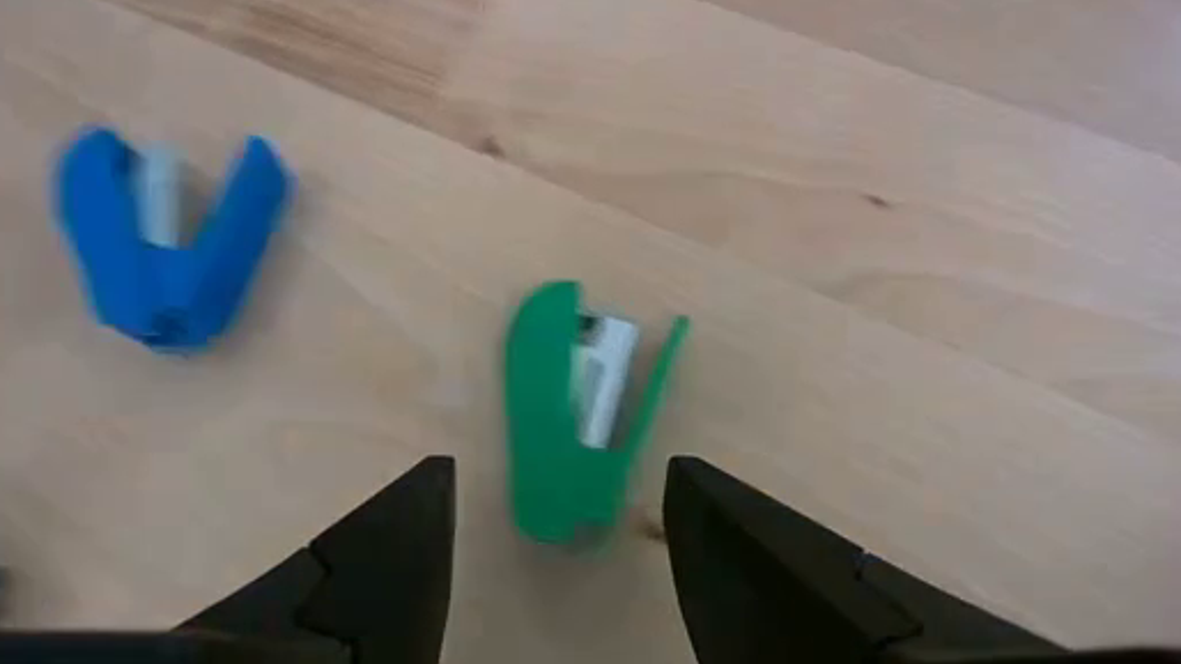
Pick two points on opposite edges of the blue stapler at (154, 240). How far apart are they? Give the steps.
Real size ~ 3.3 cm
Edges: (64, 234), (264, 248)
Apparent size = sqrt((264 - 64)**2 + (248 - 234)**2) = 200 px
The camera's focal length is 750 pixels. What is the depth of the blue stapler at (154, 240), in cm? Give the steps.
Distance = focal length * real size / apparent size = 750 * 3.3 / 200 = 12.4 cm
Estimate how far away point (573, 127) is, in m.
0.14
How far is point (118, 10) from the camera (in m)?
0.16
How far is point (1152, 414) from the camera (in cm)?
11.4
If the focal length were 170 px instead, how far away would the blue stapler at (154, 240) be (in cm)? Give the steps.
Distance = focal length * real size / apparent size = 170 * 3.3 / 200 = 2.8 cm
